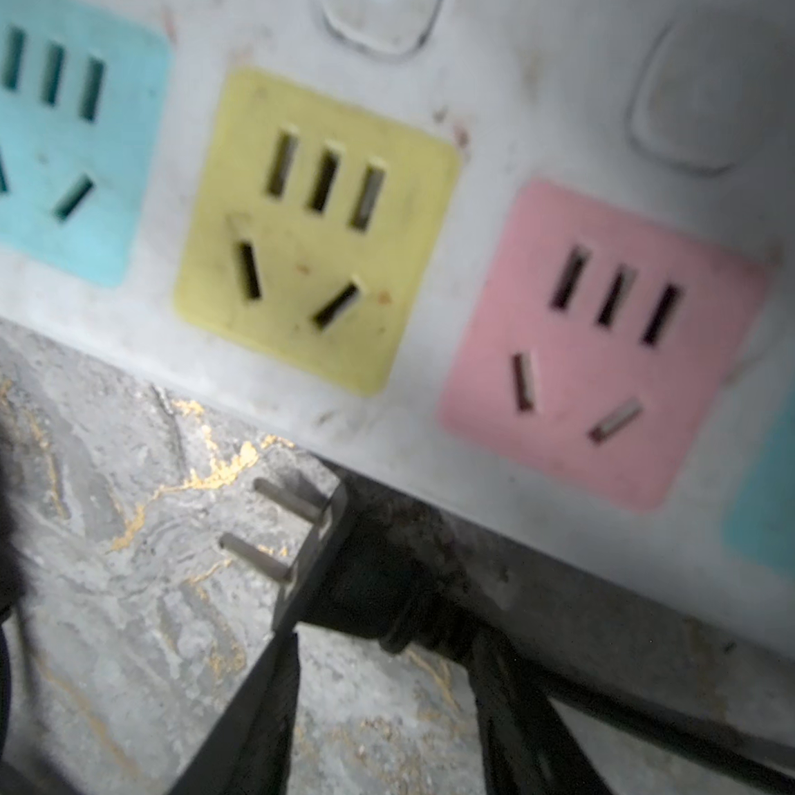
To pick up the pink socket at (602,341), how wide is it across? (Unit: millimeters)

Around 33 mm, I'd say.

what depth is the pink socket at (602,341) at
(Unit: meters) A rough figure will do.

About 0.06 m.

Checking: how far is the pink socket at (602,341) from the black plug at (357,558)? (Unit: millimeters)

Estimated: 58 mm.

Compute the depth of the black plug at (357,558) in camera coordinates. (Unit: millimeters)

About 91 mm.

